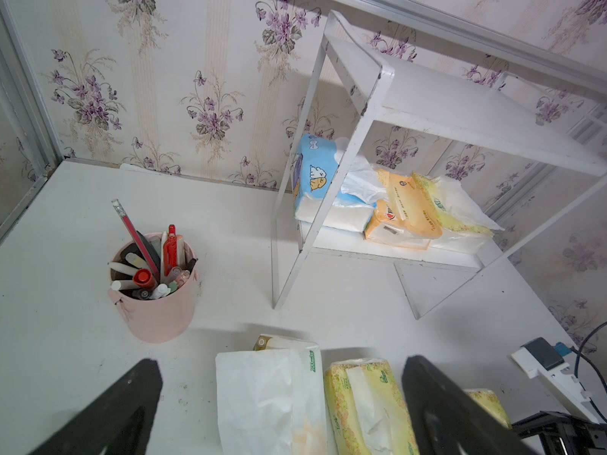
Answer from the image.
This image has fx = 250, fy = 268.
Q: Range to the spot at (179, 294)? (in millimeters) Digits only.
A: 288
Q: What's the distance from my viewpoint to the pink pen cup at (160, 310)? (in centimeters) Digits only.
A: 28.4
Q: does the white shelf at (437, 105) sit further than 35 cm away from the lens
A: No
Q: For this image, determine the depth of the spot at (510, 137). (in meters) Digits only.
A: 0.254
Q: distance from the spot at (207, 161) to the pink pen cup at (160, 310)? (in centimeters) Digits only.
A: 37.9
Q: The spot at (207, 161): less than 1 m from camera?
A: Yes
